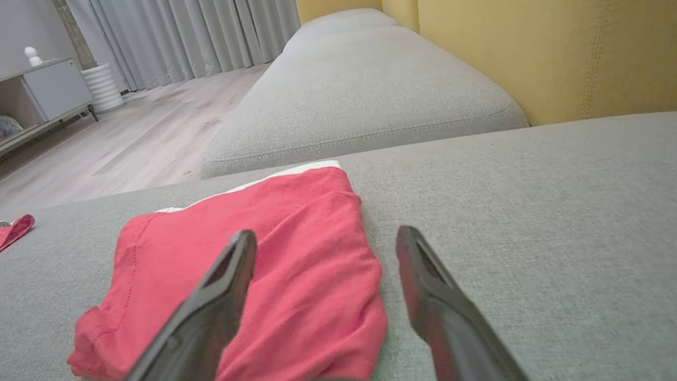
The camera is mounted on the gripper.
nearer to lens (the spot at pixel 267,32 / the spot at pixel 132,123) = spot at pixel 132,123
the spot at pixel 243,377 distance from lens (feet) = 0.5
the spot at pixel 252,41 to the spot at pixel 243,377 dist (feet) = 12.2
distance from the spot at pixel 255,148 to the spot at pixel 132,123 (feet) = 7.4
